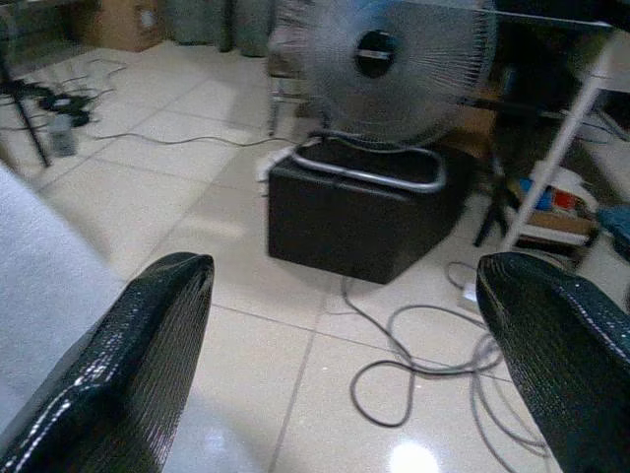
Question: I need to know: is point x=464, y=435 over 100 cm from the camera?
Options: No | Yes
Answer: No

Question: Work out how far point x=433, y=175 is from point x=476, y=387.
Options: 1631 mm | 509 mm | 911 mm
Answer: 509 mm

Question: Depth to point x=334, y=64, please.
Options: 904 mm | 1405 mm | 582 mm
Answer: 904 mm

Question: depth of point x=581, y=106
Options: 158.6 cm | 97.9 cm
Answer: 97.9 cm

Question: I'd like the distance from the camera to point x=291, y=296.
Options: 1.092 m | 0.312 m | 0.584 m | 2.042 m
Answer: 1.092 m

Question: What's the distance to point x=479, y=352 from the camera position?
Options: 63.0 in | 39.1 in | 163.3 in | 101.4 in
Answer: 39.1 in

